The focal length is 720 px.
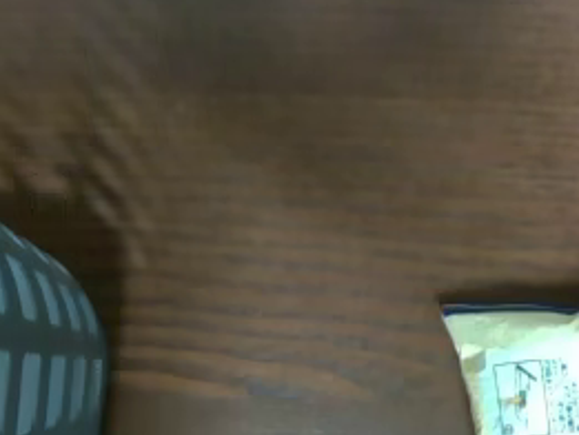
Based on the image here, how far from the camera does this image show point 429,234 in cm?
32.8

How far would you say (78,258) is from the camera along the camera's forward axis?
344 millimetres

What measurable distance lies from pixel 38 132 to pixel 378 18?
17.0 cm

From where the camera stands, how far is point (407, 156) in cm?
33.7

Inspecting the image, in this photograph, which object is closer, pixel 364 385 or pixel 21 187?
pixel 364 385

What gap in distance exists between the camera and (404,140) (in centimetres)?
33.9

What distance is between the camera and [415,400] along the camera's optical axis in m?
0.313

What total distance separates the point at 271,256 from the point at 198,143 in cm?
6.5

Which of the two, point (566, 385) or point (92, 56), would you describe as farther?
point (92, 56)

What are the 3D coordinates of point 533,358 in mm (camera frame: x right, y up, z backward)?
(98, -57, -278)

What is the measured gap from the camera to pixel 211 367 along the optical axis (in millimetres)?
327

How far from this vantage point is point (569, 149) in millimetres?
329

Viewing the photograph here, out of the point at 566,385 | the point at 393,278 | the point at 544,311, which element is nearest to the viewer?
the point at 566,385

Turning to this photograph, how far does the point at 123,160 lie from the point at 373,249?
0.125 m

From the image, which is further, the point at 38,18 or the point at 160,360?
the point at 38,18

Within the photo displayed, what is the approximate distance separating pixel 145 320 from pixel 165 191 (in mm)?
60

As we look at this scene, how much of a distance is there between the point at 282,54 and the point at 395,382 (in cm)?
16.4

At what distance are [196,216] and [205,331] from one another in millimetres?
54

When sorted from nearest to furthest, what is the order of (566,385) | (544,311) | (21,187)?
(566,385) < (544,311) < (21,187)

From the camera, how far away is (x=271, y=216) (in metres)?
0.338

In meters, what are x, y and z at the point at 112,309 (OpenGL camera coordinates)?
(-0.080, -0.042, -0.337)

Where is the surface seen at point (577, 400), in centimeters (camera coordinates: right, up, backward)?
(11.3, -7.2, -26.8)

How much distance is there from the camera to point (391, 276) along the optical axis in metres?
0.326
